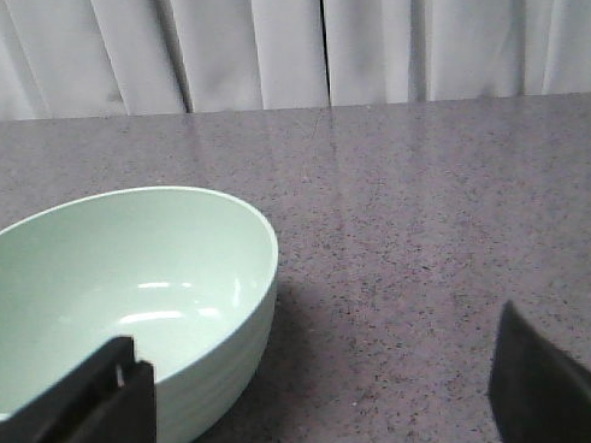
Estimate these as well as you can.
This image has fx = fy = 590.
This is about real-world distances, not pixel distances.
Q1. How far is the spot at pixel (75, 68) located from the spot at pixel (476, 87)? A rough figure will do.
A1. Around 0.53 meters.

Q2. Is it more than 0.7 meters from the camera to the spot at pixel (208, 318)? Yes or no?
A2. No.

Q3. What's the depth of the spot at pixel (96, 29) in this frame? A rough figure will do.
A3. Around 0.77 meters.

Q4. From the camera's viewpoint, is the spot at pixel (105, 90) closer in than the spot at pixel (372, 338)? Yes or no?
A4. No.

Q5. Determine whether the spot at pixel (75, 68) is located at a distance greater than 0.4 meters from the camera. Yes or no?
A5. Yes.

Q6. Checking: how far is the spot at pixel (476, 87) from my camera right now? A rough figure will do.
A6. Around 0.75 meters.

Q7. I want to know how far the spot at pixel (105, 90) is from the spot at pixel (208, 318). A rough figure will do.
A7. Around 0.52 meters.

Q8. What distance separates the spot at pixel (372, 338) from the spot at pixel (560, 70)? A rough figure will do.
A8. Around 0.49 meters.

